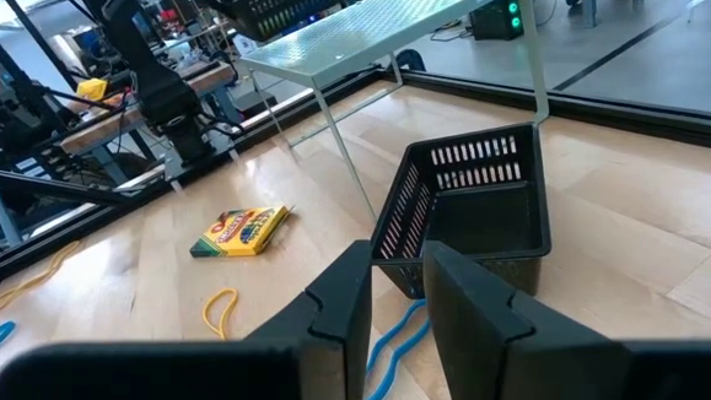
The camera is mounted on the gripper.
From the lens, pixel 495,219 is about 32.4 cm away.
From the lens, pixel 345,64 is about 30.8 cm away.
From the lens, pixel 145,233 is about 57.0 cm away.
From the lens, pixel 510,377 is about 6.0 cm away.
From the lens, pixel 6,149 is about 175.5 cm away.
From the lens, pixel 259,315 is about 33.8 cm away.
